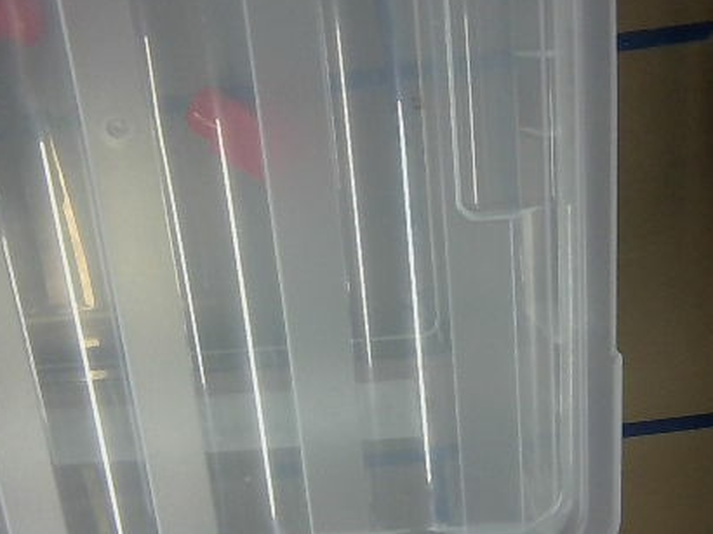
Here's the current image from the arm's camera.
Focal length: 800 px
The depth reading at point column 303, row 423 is thirteen inches.
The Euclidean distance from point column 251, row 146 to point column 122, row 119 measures two inches.
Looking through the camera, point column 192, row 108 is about eleven inches away.
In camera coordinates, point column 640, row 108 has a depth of eighteen inches.
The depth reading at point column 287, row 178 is eleven inches.
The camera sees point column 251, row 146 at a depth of eleven inches.
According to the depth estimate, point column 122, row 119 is eleven inches from the camera.
